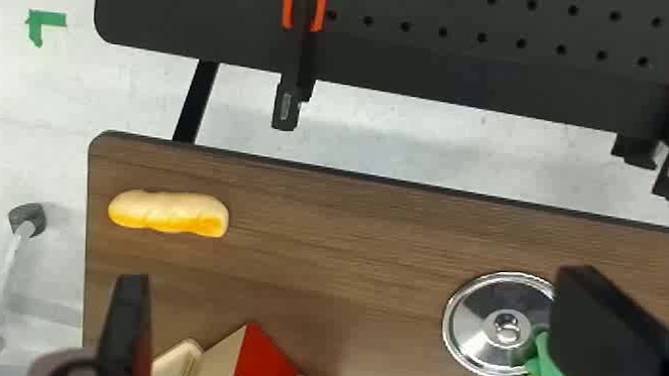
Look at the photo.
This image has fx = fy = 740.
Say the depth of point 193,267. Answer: 64.0 centimeters
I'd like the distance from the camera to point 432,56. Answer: 55.3 centimeters
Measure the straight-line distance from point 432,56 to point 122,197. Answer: 27.5 centimeters
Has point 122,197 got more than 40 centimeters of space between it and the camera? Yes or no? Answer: Yes
